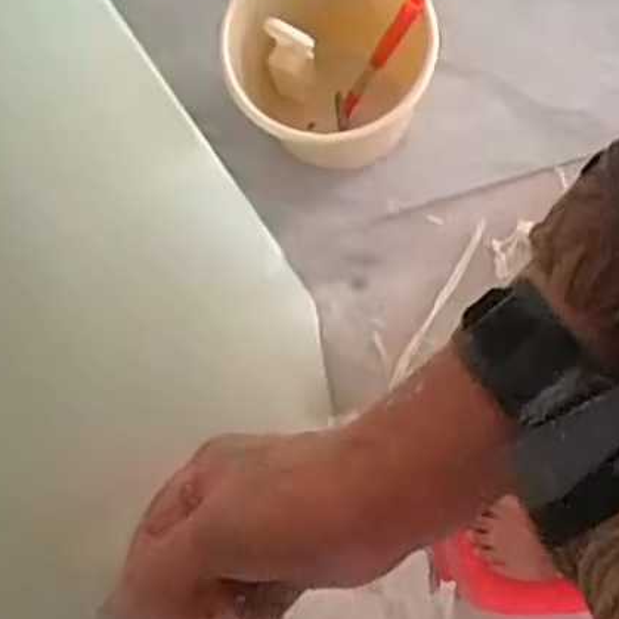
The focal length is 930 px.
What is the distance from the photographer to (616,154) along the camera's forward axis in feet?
1.046

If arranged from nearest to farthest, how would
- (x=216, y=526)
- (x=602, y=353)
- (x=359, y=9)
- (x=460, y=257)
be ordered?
(x=602, y=353), (x=216, y=526), (x=359, y=9), (x=460, y=257)

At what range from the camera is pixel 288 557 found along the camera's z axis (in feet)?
1.126

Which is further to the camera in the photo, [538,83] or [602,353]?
[538,83]

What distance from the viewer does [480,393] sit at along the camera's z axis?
12.53 inches

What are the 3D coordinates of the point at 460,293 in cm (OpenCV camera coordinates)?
(27.7, -3.1, 169.5)

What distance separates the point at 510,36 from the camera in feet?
5.806

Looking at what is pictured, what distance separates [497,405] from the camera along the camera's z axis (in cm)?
31.8

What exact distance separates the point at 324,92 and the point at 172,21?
16.71 inches

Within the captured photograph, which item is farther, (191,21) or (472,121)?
(191,21)

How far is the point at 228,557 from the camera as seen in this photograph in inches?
13.58

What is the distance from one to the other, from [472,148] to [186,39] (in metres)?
0.651

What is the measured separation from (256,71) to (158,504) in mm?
1383

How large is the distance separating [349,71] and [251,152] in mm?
234

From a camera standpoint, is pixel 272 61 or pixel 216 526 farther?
pixel 272 61

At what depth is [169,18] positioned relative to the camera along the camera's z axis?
193.1 cm

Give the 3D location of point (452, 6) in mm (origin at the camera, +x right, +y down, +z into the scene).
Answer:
(283, -600, 1795)

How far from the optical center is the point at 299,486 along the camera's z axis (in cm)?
33.5

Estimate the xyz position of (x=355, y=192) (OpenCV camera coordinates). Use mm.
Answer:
(88, -224, 1767)

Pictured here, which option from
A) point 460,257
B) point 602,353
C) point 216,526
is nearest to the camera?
point 602,353

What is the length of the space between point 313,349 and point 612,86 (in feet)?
2.431

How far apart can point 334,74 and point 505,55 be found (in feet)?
1.125

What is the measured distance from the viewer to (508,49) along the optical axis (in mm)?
1761
